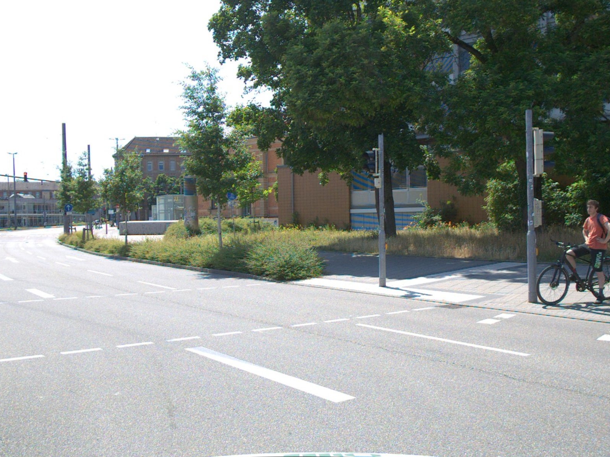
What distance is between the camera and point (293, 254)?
1768cm

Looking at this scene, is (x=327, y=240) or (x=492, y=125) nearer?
(x=492, y=125)

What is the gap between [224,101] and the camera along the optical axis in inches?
824

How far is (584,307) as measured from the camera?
1093 cm

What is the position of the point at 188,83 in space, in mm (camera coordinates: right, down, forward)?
(-4083, -4805, 21413)

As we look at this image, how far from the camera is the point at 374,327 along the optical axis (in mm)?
9517

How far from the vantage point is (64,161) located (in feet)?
170

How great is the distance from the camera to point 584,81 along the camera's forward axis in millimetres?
19584

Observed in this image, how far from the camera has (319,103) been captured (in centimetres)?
2045

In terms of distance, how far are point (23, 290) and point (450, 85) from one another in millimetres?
15122

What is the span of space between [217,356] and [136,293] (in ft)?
25.8

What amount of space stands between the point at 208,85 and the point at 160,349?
15.2 metres

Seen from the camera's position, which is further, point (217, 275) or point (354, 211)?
point (354, 211)

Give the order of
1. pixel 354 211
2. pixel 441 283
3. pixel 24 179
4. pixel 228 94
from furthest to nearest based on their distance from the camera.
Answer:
pixel 24 179
pixel 354 211
pixel 228 94
pixel 441 283

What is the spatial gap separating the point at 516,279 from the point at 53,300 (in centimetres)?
1057

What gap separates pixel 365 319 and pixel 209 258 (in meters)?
11.7

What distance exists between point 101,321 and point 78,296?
4.35m

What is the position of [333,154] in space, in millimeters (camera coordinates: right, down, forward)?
(1261, -3156, 27440)

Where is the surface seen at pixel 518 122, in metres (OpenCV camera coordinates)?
(6.53, -3.10, 18.87)

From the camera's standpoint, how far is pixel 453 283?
1472 centimetres

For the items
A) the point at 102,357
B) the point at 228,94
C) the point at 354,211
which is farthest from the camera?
the point at 354,211

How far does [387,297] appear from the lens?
522 inches
